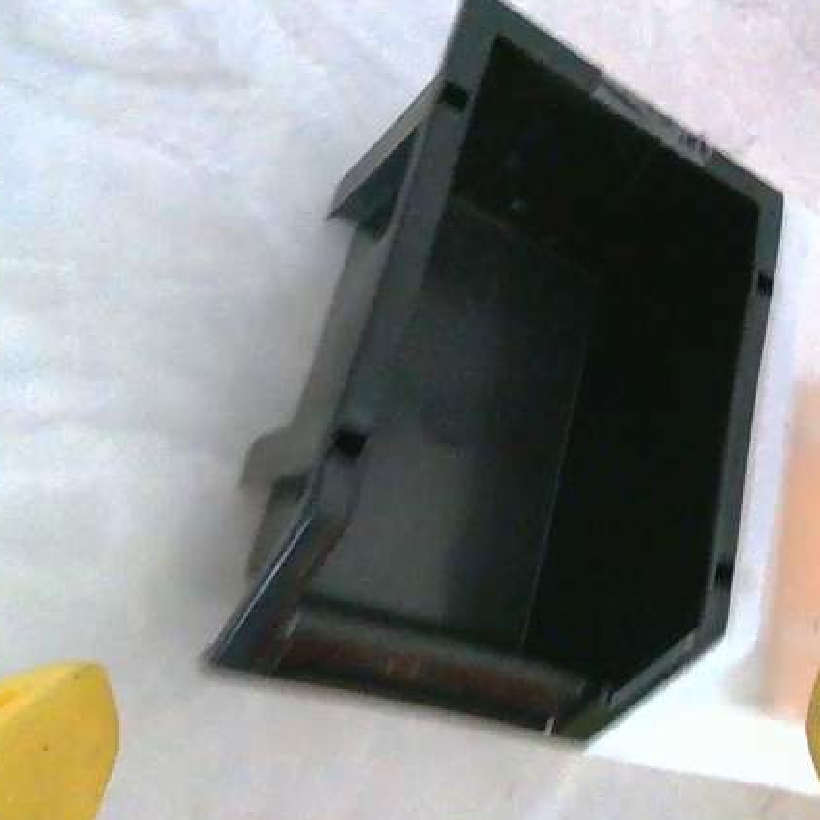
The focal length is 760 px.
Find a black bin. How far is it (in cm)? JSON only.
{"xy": [484, 412], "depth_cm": 26.4}
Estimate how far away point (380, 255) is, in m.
0.176
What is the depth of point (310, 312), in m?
0.241
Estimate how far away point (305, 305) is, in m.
0.241
